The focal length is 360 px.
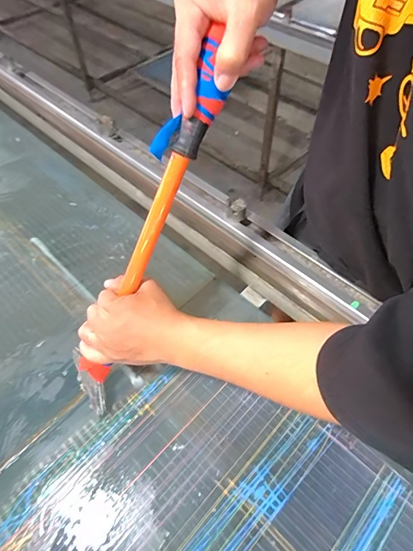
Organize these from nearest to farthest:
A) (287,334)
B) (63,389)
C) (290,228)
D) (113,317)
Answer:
1. (287,334)
2. (113,317)
3. (63,389)
4. (290,228)

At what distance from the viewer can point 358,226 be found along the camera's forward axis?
0.33m

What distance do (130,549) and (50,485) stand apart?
0.11 m

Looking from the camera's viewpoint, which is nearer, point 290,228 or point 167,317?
point 167,317

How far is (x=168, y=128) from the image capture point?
348mm

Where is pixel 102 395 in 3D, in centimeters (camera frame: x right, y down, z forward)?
(-13.0, 15.0, 44.4)

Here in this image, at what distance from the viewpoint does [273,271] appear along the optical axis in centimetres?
56.7

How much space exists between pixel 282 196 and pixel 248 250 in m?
1.30

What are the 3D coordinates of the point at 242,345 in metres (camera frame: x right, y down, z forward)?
(0.033, 0.065, 0.332)

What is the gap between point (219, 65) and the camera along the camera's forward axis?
303mm

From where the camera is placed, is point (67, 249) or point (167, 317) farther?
point (67, 249)

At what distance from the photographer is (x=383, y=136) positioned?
0.28 m

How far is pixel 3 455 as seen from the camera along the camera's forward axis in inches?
16.83

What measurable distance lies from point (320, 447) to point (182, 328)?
0.730 feet

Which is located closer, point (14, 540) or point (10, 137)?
point (14, 540)

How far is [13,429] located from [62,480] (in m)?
0.09

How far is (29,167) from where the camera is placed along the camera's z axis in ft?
2.41

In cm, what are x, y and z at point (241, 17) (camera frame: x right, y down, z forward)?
(2.8, -20.4, 28.1)

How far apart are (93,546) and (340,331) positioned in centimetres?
34.2

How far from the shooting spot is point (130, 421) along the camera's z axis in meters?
0.45

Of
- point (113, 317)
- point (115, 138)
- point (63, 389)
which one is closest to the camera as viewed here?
point (113, 317)

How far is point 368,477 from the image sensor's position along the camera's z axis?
0.41 metres

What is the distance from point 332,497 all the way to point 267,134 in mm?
1401
